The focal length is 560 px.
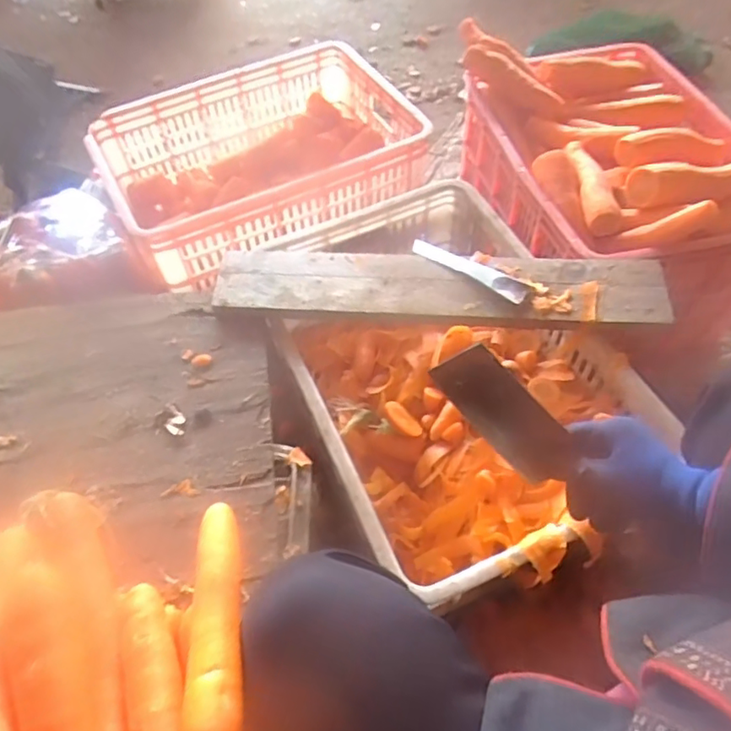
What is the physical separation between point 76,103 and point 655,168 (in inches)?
41.64

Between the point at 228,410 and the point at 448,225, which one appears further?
the point at 448,225

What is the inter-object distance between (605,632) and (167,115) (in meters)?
1.055

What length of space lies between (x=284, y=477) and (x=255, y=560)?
0.093 meters

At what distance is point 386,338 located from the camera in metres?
0.822

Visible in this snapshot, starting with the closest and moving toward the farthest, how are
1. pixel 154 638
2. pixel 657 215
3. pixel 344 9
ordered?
pixel 154 638, pixel 657 215, pixel 344 9

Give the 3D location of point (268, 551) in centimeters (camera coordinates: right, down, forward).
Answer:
(-9.5, 18.2, 55.3)

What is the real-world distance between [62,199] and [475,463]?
0.866 meters

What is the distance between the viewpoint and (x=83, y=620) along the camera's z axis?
43.5 cm

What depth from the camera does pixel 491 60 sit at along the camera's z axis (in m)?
0.887

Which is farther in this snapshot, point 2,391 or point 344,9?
point 344,9

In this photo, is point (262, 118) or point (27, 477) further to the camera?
point (262, 118)

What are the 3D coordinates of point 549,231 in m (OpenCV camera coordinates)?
(0.255, -0.186, 0.784)

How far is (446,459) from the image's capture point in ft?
2.236

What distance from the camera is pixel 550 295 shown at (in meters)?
0.673

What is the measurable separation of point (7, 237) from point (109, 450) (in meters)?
0.510

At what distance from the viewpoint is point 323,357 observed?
0.820m

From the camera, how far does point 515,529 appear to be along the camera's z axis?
1.967ft

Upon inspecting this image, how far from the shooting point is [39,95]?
108.0 cm

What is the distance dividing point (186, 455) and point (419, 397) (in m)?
0.300

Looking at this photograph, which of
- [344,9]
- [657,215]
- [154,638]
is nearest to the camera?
[154,638]

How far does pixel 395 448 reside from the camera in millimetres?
727

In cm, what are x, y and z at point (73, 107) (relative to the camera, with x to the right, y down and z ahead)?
(-57.9, -51.2, 112.1)
